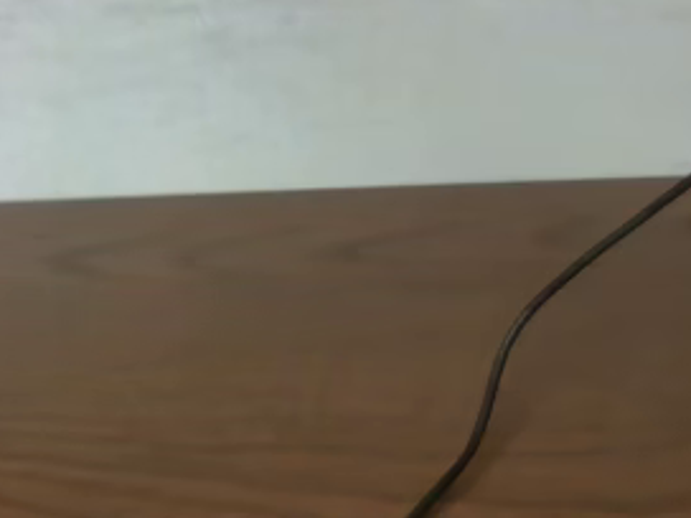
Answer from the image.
What's the range from the camera to the spot at pixel column 255, row 163? Round it. Around 65cm.
How much distance lies between the spot at pixel column 13, row 250 and the spot at pixel column 527, row 247, point to point? Round it. Around 36cm.
Distance, the spot at pixel column 321, row 460 to the spot at pixel column 682, row 130? Round it. Around 38cm.
depth of the spot at pixel column 321, row 460
Round it. Around 37cm.
The spot at pixel column 682, row 130 is how far from the camera? Round it. Around 58cm.
Looking at this photo, what's the depth of the spot at pixel column 527, row 247? Round it. Around 52cm.
What depth would a depth sensor at the camera report for the spot at pixel column 529, row 318? Round it. Around 44cm.
Pick the farther one: the spot at pixel column 577, row 443 or the spot at pixel column 13, row 250. The spot at pixel column 13, row 250.
